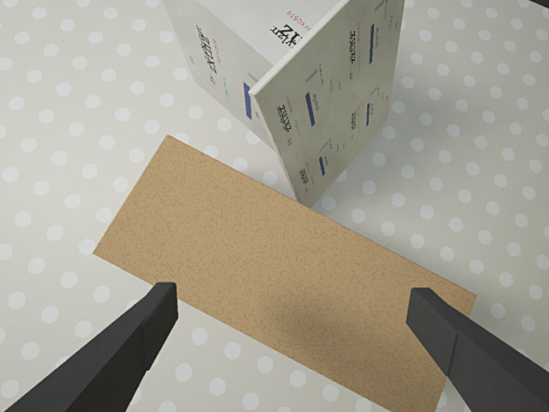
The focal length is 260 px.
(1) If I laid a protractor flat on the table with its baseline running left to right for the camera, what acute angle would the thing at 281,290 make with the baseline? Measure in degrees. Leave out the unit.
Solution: 27
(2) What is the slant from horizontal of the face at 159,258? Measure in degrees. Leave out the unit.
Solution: 0
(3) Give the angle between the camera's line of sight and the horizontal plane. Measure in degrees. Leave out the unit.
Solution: 81
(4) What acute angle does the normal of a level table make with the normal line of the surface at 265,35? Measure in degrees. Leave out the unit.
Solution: 0
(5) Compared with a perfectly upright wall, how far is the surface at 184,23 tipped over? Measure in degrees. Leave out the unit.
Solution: 0
